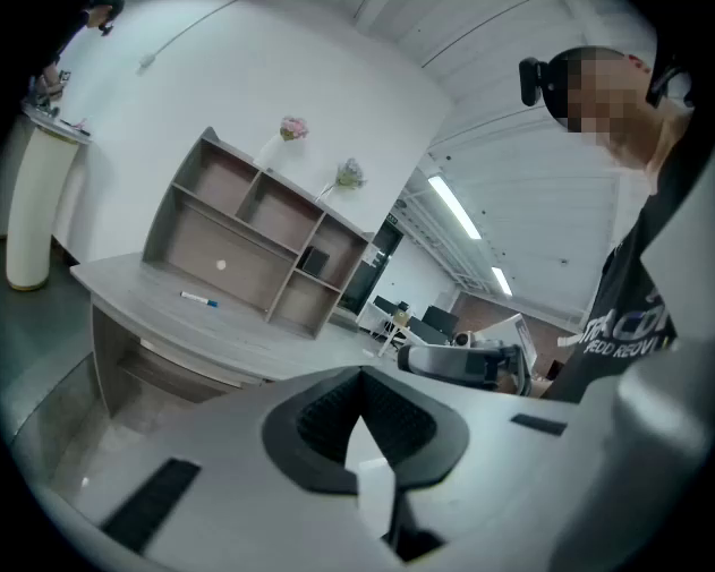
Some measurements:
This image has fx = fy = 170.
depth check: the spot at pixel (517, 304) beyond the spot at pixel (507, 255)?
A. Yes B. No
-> A
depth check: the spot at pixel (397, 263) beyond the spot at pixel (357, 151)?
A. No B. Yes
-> B
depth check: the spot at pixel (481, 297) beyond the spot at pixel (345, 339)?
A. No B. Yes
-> B
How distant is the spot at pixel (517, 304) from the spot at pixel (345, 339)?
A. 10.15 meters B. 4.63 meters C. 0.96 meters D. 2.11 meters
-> B
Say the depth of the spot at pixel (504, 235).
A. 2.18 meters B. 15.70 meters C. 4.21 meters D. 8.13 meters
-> A
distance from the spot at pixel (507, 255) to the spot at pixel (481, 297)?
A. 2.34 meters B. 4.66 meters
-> A
